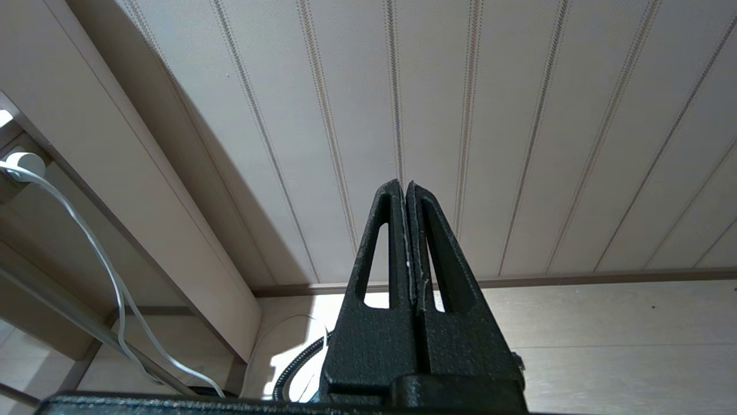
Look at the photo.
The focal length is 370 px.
camera-to-point x=308, y=346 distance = 101.1 cm
point x=641, y=105 range from camera = 61.9 cm
point x=308, y=346 → point x=101, y=37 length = 82.2 cm
est. distance point x=193, y=93 to point x=200, y=295 = 40.3 cm
which nearer point x=200, y=295 vs point x=147, y=87 = point x=147, y=87
point x=193, y=93 distance from viewpoint = 64.2 cm
point x=101, y=37 camera range = 57.4 cm
range to point x=648, y=242 = 90.9 cm
